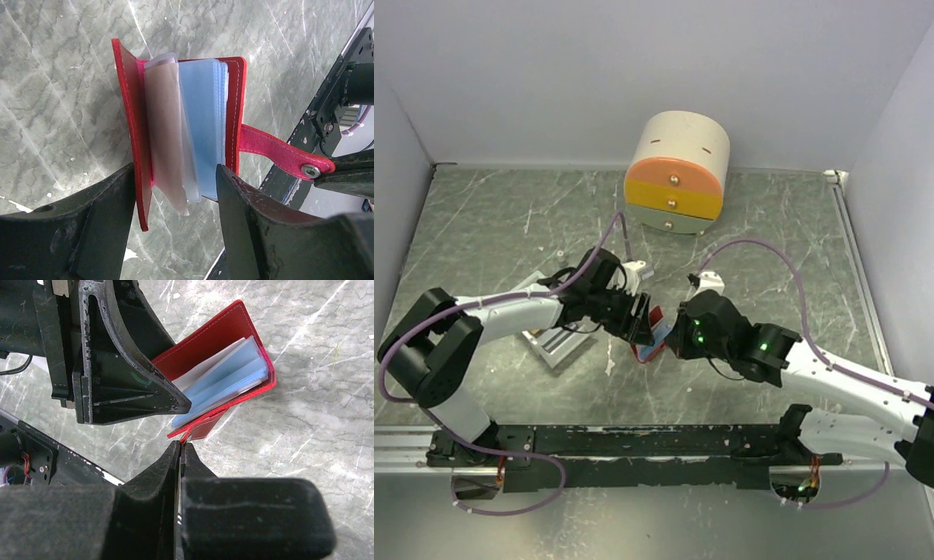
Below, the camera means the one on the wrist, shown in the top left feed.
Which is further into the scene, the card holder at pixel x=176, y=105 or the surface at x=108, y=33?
The surface at x=108, y=33.
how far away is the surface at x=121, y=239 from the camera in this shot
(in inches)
About 4.4 inches.
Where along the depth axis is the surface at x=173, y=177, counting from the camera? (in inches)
About 5.9 inches.
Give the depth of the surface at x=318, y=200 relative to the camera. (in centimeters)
About 39.7 centimeters.
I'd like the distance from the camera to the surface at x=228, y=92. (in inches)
About 5.9 inches.
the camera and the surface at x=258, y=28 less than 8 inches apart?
No.
